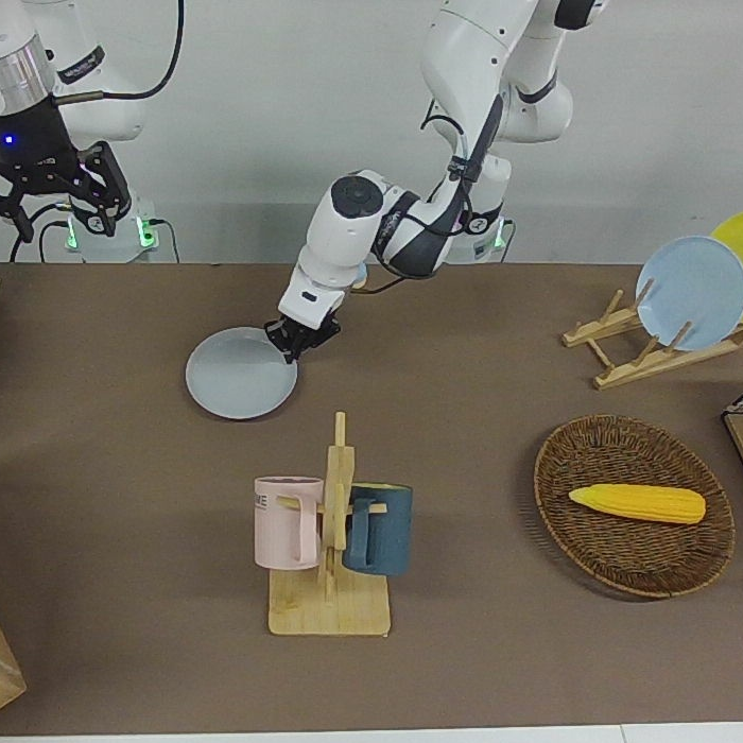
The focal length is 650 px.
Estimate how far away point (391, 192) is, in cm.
89.5
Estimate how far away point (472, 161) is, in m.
0.854
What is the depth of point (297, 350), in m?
1.078
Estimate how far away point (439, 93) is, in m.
0.849
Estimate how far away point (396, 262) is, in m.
0.912
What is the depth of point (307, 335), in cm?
103.9
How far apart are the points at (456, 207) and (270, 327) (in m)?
0.329
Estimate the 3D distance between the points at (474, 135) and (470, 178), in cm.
5.4
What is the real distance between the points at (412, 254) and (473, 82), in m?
0.225
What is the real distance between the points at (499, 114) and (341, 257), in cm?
27.3
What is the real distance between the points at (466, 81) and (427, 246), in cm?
20.9
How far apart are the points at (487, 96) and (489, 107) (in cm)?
1.4
